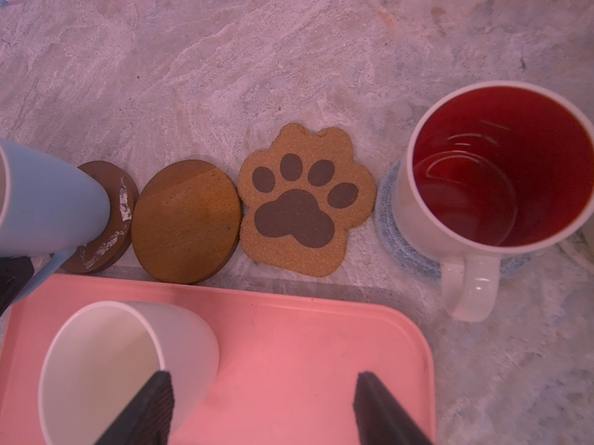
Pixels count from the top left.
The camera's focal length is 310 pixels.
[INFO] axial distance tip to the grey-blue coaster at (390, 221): 0.148 m.
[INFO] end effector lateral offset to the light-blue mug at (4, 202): 0.168 m left.
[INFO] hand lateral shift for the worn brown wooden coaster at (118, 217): 0.136 m left.
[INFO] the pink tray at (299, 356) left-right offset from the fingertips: 0.030 m right.
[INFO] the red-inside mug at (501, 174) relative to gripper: 0.168 m right / 0.011 m up / 0.140 m forward.
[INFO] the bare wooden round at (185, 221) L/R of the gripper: Left.
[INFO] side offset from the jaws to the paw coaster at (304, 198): 0.037 m right.
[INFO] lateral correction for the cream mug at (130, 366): Left.
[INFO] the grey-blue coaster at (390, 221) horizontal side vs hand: Right.
